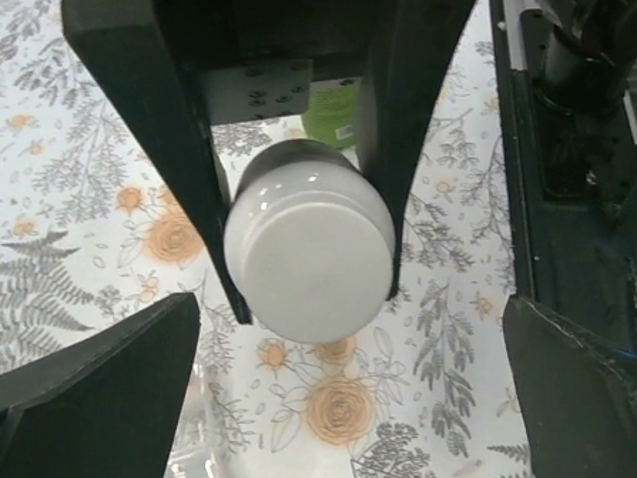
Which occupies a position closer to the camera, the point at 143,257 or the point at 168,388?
the point at 168,388

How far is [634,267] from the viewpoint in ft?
1.137

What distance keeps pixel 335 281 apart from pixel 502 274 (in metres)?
0.245

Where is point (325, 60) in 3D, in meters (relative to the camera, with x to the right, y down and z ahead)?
(0.003, -0.060, 0.188)

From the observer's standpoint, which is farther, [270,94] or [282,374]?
[282,374]

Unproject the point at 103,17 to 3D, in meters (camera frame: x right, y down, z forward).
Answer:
(-0.048, -0.049, 0.127)

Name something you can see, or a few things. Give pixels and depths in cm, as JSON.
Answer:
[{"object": "cap", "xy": [312, 254], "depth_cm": 13.9}]

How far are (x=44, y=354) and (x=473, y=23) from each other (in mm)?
426

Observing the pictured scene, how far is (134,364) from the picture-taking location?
110mm

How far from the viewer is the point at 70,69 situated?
0.519m

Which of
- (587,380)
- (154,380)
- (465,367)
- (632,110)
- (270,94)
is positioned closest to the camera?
(587,380)

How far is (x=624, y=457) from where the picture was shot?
8.0cm

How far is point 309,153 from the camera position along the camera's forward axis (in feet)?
0.581

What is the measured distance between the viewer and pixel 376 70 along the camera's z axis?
16.4cm

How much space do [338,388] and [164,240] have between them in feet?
0.548

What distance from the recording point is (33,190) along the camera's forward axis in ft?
1.468

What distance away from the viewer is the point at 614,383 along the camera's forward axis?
8.4cm

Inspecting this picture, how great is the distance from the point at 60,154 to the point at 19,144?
0.042 m
